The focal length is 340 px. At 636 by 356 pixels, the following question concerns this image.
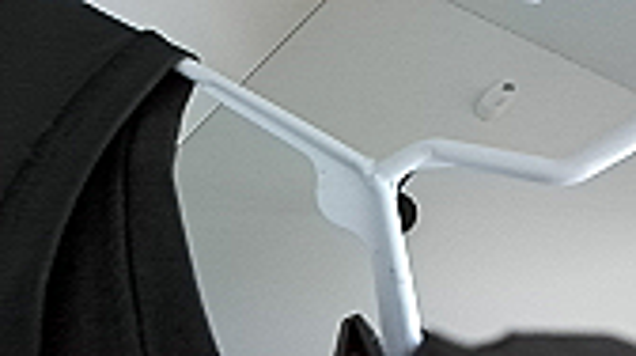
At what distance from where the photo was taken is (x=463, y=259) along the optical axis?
30.6 cm

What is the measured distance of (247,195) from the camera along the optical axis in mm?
364

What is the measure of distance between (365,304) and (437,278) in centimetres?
6.9

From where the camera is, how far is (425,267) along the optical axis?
0.310 metres

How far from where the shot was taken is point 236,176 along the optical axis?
37.4 centimetres

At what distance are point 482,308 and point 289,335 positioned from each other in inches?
6.72

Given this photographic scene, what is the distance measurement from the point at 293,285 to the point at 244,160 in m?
0.146

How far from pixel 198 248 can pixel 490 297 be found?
0.284 metres

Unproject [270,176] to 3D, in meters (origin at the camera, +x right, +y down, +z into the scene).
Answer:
(-0.046, -0.012, 0.365)

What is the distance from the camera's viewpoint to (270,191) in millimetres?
360

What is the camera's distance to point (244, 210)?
0.360 m

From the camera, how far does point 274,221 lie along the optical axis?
350 mm

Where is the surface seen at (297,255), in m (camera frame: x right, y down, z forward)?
(-0.016, 0.067, 0.334)

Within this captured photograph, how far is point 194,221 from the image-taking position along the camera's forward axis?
37.0cm
